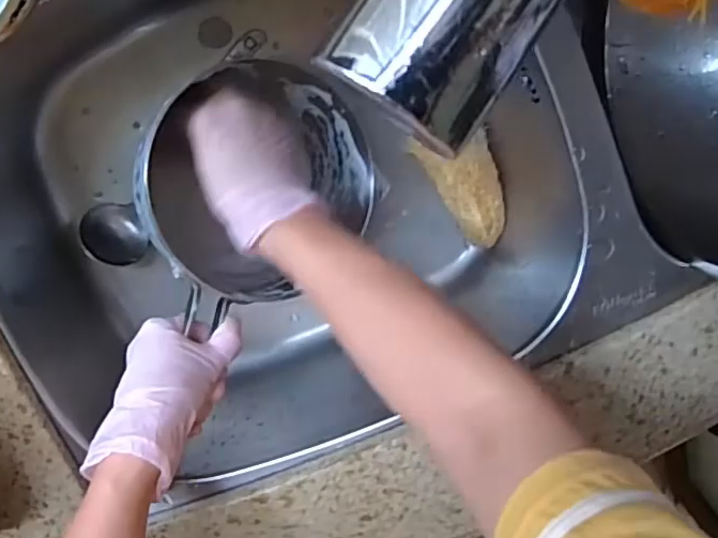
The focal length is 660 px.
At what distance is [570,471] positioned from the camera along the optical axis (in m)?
0.262

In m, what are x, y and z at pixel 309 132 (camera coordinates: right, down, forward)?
(-0.040, -0.118, 0.562)

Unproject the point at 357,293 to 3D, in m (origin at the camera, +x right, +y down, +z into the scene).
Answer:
(-0.001, 0.014, 0.384)

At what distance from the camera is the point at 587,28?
549 mm

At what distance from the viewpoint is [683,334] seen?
1.475ft

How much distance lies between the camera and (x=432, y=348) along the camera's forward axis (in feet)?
1.153

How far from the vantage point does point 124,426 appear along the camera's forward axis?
0.375m

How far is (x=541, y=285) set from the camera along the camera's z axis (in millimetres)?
486

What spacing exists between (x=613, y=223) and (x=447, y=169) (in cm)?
16.7

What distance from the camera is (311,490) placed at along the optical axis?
44.5 cm

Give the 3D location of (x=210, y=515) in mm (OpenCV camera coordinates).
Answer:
(-103, 180, 445)

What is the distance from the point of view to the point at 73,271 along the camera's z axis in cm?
56.7

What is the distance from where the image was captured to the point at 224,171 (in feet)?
1.455
